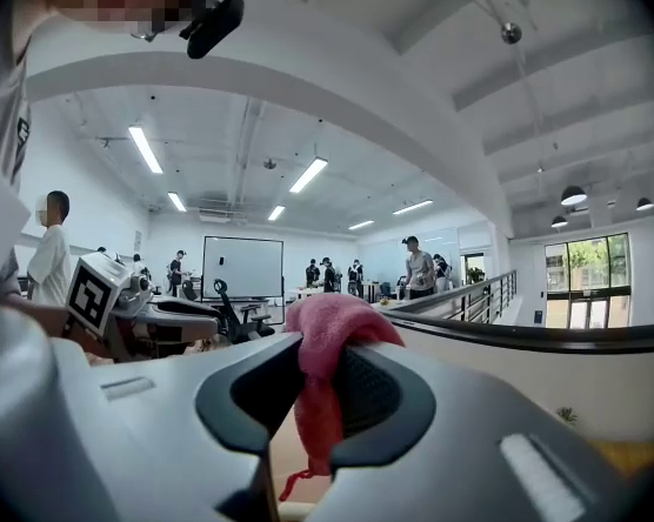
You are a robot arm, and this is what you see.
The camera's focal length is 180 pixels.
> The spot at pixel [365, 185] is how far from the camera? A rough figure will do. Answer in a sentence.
The depth is 4.4 meters.
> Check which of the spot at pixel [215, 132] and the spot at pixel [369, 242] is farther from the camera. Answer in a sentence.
The spot at pixel [369, 242], it's more distant.
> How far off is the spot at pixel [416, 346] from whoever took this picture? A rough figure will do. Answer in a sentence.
It's 0.6 meters away.
